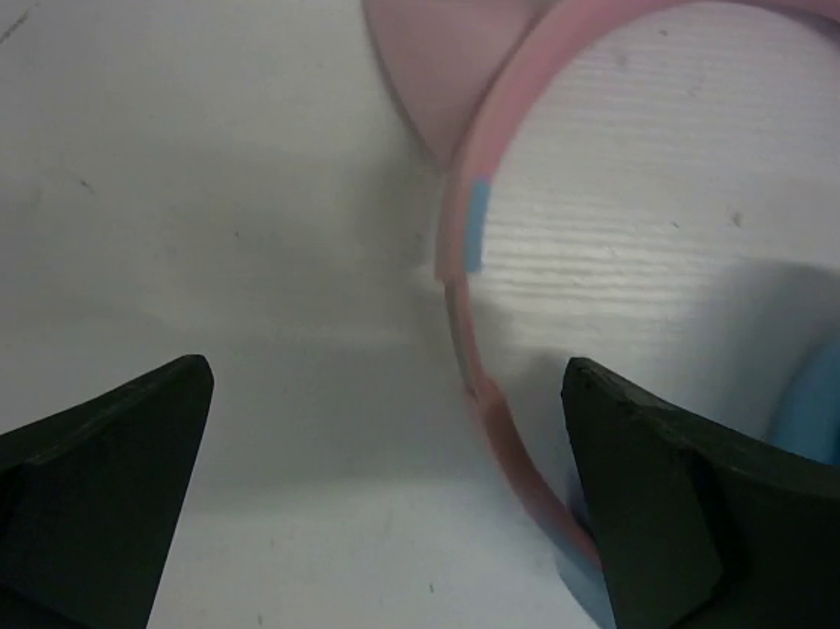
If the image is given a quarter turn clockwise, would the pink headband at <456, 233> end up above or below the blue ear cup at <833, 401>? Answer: above
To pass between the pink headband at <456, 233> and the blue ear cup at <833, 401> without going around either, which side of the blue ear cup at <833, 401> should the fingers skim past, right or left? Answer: left
